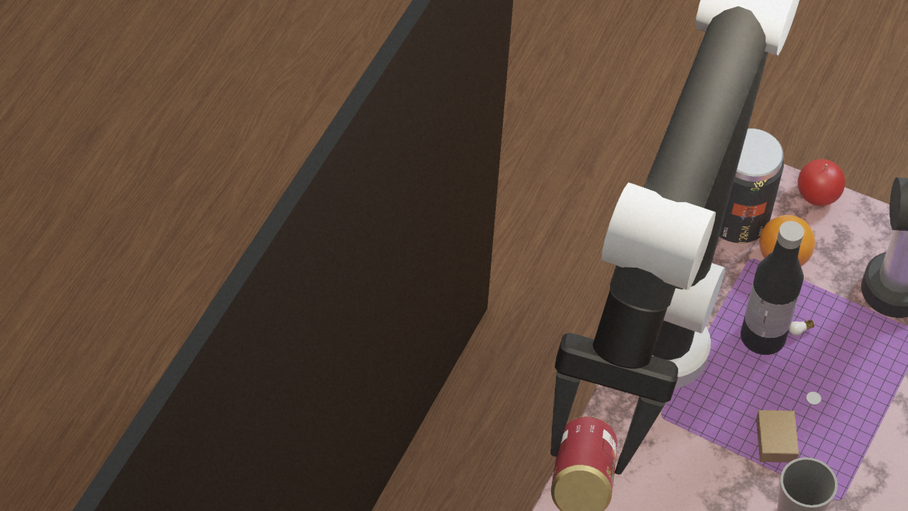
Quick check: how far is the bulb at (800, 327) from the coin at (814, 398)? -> As the crow flies, the bulb at (800, 327) to the coin at (814, 398) is 0.10 m.
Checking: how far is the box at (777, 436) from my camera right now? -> The box at (777, 436) appears at a camera distance of 2.74 m.
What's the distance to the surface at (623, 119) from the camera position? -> In this image, the depth of the surface at (623, 119) is roughly 3.90 m.
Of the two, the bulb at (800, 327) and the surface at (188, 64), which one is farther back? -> Ranking the bulb at (800, 327) and the surface at (188, 64) by depth, the farther comes out as the surface at (188, 64).
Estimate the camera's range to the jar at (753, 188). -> The jar at (753, 188) sits 2.83 m from the camera.
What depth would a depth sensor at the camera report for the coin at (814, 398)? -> The camera is separated from the coin at (814, 398) by 2.80 m.
